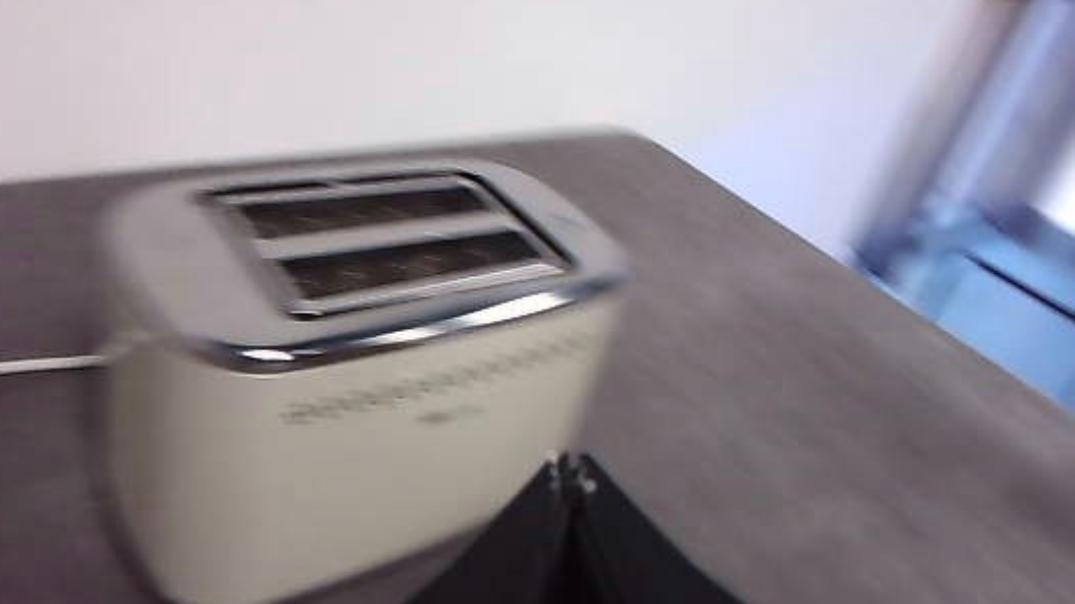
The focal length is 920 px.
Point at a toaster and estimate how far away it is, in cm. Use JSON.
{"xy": [358, 350], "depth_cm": 39.3}
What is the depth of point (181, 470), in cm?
40.2
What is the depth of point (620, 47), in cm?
112.7
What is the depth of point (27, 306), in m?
0.63
